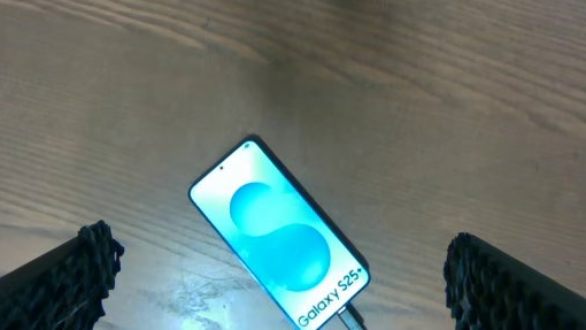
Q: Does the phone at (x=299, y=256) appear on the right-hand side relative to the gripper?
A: yes
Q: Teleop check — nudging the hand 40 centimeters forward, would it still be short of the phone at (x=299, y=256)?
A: no
